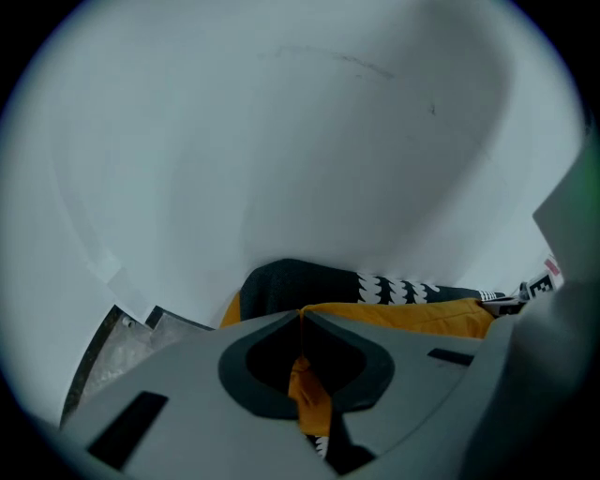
<question>Say which is nearer to the lens: the point at (329,131) or the point at (217,246).</question>
<answer>The point at (329,131)</answer>
<question>Say which is nearer to the lens: the point at (249,198) or the point at (224,245).</question>
<answer>The point at (249,198)</answer>
<question>How long would a straight line from the point at (311,174) to the point at (249,198) be?</question>
<answer>Around 3.3 inches</answer>
<question>distance camera the point at (309,162)</question>
<answer>Around 5.8 inches</answer>
<question>Find the distance between the point at (309,162) and the point at (217,246).</question>
<answer>Around 7.6 inches</answer>
<question>Distance, the point at (203,173) to the point at (224,245)?</question>
<answer>Around 4.5 inches</answer>
